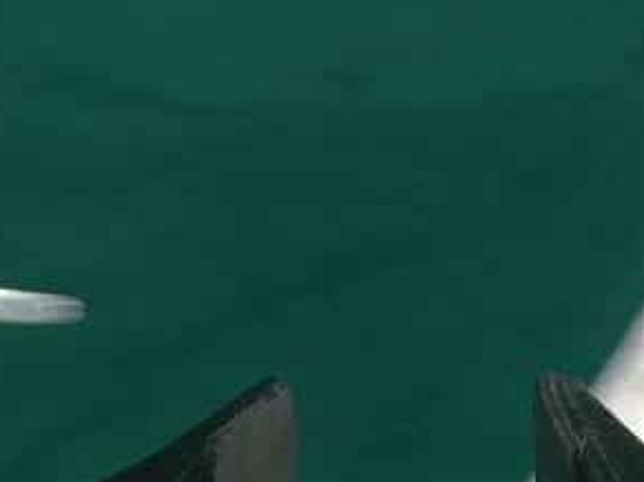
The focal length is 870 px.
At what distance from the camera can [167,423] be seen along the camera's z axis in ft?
0.92

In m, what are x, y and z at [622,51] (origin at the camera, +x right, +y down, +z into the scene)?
(0.111, -0.070, 0.312)

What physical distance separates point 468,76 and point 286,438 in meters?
0.19

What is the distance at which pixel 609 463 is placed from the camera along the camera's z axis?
0.10 metres

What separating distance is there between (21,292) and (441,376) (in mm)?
139

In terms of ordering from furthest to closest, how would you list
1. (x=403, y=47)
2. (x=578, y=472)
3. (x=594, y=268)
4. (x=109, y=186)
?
(x=594, y=268) → (x=403, y=47) → (x=109, y=186) → (x=578, y=472)

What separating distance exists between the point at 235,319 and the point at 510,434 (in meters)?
0.11

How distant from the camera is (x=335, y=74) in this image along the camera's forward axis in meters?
0.28

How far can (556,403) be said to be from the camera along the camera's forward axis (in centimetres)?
12.3

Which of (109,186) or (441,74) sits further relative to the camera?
(441,74)

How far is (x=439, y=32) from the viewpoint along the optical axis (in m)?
0.29

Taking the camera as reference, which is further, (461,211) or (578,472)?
(461,211)

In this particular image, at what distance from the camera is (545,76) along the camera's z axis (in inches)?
11.98

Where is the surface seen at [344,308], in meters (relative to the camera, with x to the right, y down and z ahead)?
(0.008, 0.023, 0.293)

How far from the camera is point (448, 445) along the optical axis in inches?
12.17

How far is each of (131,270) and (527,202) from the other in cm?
13.7

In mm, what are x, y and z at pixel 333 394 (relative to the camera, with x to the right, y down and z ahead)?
(4, 52, 294)

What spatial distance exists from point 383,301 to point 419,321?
0.050 ft

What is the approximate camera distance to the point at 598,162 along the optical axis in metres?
0.31

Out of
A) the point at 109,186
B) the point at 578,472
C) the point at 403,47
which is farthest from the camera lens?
the point at 403,47

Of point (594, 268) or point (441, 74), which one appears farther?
point (594, 268)

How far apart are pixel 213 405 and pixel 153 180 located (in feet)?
0.24

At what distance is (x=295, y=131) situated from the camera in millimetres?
282
